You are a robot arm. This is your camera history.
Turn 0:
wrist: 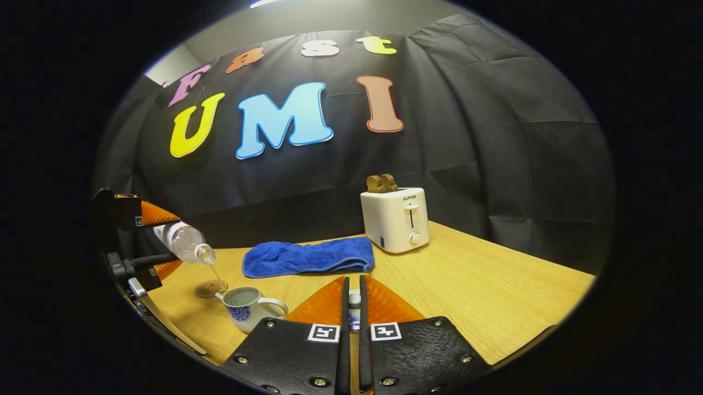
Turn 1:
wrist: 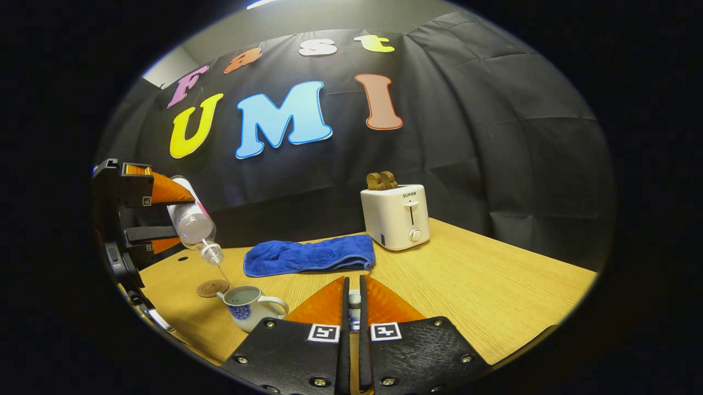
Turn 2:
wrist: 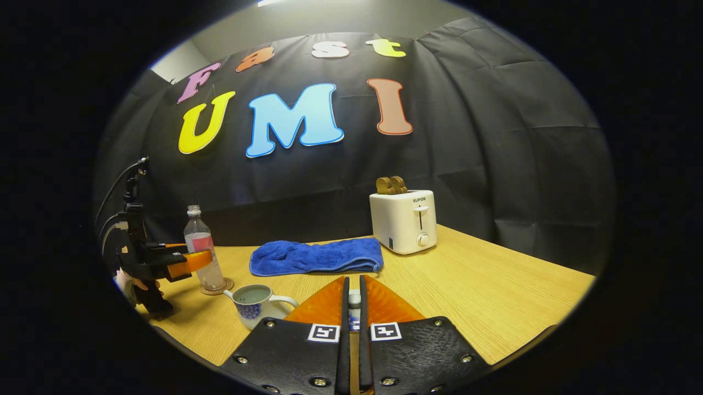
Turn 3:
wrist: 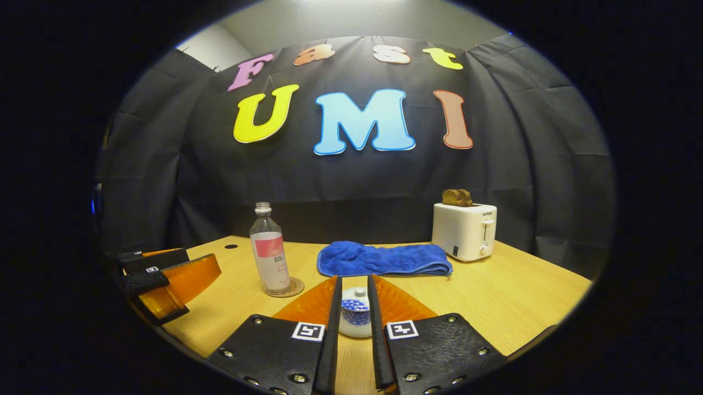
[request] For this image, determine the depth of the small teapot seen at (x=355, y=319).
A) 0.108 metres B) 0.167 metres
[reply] B)
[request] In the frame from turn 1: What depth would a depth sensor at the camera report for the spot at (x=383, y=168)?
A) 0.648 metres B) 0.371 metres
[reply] A)
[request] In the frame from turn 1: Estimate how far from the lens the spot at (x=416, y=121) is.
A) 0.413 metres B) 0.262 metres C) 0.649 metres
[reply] C)
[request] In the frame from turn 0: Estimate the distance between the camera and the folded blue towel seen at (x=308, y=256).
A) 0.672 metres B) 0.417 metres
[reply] B)
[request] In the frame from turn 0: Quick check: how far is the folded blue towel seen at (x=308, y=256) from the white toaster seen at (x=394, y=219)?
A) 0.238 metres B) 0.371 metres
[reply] A)
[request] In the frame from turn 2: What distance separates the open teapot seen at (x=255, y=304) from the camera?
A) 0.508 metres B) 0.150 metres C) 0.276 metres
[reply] B)
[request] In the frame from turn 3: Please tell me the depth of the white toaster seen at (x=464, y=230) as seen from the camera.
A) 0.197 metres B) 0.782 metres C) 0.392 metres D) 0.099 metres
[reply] C)
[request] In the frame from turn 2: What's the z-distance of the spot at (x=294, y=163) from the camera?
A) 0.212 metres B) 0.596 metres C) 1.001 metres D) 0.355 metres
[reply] B)
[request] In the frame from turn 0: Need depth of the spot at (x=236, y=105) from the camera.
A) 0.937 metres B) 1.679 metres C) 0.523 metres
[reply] C)
